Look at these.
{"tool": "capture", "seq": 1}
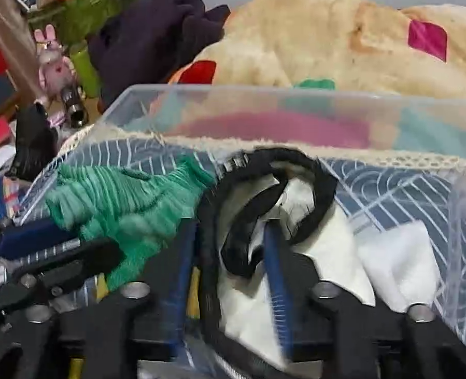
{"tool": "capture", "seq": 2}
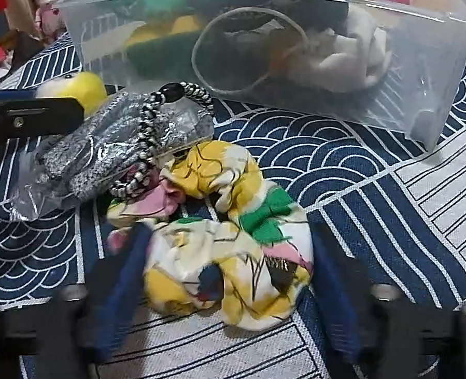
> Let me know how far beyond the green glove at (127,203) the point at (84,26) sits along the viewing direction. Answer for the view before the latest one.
108.5 cm.
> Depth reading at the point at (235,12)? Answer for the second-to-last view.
67.6 cm.
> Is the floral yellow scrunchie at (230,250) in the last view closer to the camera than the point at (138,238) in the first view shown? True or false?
True.
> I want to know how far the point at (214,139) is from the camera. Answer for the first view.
25.4 cm.
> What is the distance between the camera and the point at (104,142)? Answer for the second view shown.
14.0 cm.
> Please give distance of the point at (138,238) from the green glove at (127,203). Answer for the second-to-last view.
1.9 cm.
